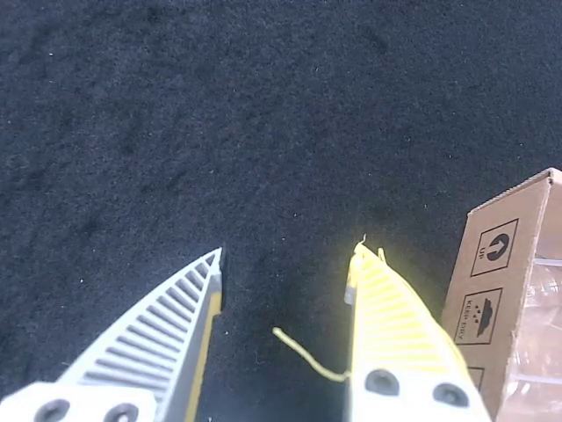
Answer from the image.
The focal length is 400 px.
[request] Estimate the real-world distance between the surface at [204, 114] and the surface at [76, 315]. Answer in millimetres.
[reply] 103 mm
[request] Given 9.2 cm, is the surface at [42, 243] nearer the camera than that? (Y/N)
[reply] N
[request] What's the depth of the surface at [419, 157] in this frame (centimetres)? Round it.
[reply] 20 cm
